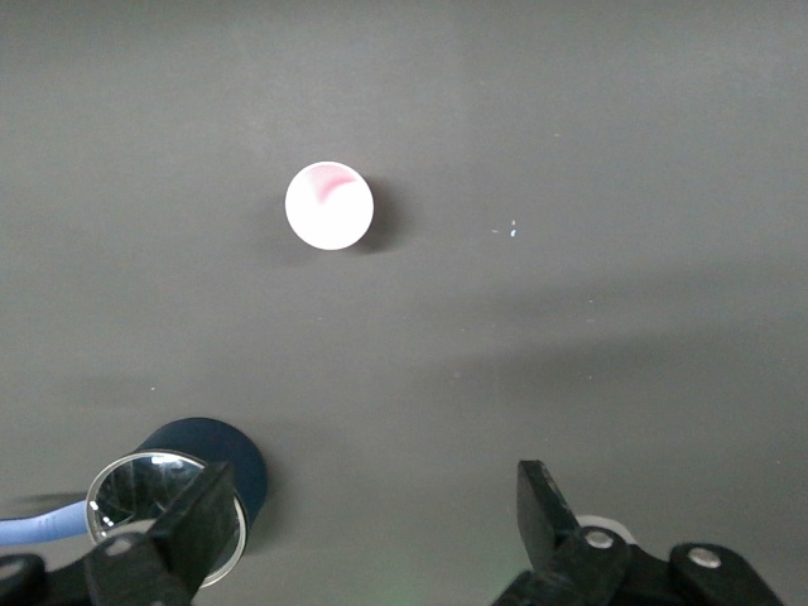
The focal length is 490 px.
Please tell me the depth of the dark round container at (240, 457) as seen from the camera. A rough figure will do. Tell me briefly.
Roughly 55 centimeters from the viewpoint.

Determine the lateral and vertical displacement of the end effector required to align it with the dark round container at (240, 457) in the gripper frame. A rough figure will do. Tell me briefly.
The gripper should go 18 centimeters left and 14 centimeters down.

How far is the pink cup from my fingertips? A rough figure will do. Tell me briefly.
About 39 centimeters.

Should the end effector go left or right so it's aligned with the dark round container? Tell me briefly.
Hmm, left.

